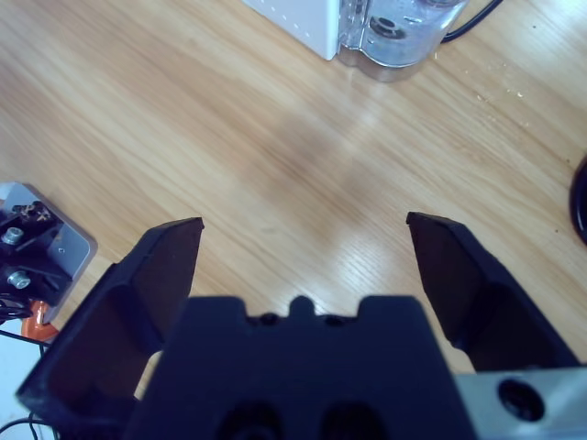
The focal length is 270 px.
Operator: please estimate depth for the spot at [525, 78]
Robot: roughly 0.226 m
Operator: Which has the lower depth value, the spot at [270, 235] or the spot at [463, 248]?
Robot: the spot at [463, 248]
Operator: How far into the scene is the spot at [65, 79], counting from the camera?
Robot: roughly 0.264 m
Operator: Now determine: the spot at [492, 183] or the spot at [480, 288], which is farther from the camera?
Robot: the spot at [492, 183]
